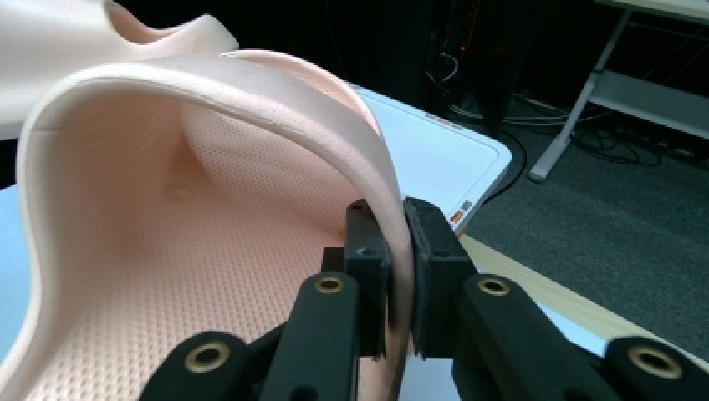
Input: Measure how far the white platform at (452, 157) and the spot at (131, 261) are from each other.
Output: 0.22 m.
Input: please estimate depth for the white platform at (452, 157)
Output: 0.28 m.
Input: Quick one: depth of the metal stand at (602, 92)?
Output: 1.60 m.
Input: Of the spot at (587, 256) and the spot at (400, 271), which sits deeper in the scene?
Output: The spot at (587, 256).
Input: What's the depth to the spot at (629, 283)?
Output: 1.24 m.
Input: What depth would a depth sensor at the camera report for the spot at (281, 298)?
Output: 0.15 m.
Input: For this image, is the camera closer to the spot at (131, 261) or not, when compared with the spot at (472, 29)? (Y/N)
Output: Y.
